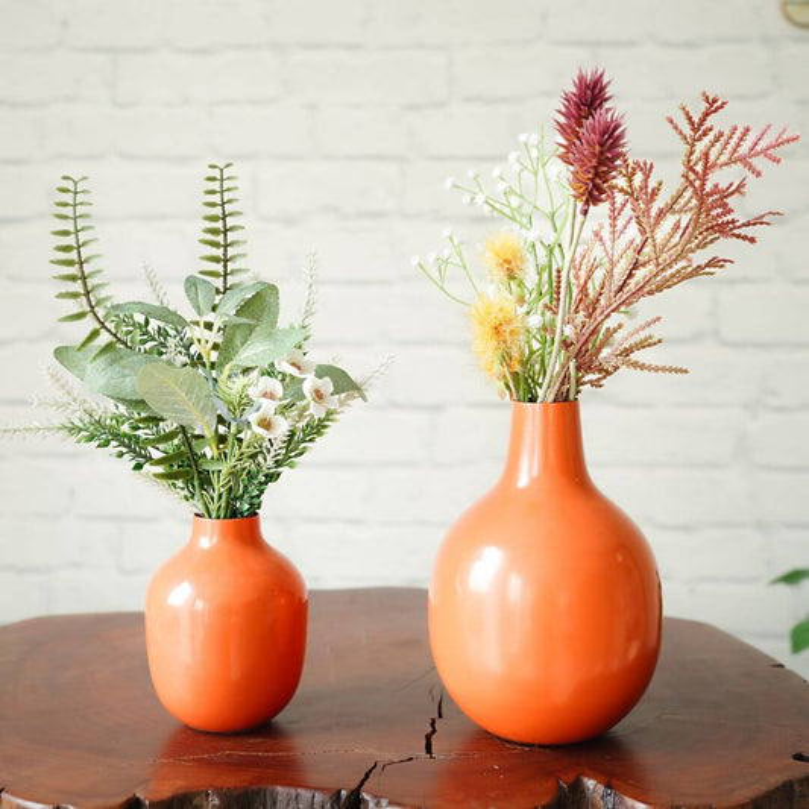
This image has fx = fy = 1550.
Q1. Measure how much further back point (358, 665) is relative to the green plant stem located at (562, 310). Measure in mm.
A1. 196 mm, approximately.

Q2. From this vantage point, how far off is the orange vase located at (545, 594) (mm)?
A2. Estimated at 889 mm.

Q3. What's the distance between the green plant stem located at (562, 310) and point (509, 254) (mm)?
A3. roughly 60 mm

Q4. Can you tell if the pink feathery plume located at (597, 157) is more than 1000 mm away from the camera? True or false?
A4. false

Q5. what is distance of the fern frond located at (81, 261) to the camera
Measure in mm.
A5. That's 893 mm.

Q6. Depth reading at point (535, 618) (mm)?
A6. It's 890 mm away.

